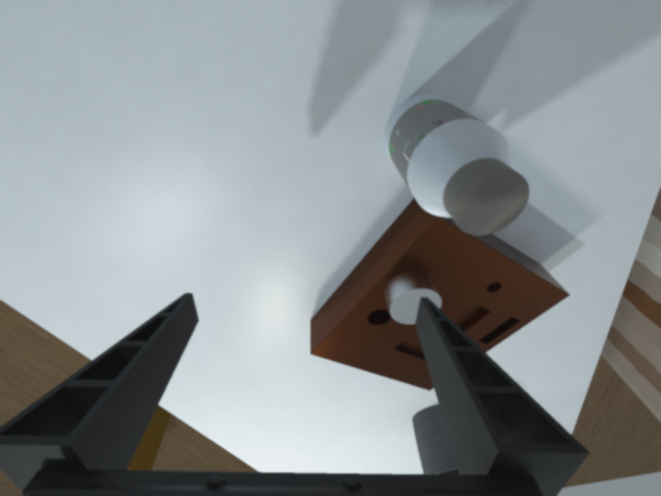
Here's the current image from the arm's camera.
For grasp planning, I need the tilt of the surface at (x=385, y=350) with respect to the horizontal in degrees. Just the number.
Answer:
0
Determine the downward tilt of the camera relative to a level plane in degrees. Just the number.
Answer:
53
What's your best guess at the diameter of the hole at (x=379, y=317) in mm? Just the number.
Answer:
20
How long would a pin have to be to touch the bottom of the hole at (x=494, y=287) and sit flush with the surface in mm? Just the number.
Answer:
6
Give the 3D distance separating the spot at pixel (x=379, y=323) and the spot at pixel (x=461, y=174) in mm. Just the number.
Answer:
164
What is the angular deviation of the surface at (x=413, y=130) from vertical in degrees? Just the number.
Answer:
0
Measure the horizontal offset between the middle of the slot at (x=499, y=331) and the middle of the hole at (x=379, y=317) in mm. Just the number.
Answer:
115
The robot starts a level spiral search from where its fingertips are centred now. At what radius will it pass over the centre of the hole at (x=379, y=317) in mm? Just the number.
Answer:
100
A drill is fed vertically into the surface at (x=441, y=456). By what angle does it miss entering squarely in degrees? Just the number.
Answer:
89
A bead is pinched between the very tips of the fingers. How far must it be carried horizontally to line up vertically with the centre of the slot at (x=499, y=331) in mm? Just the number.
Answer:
200
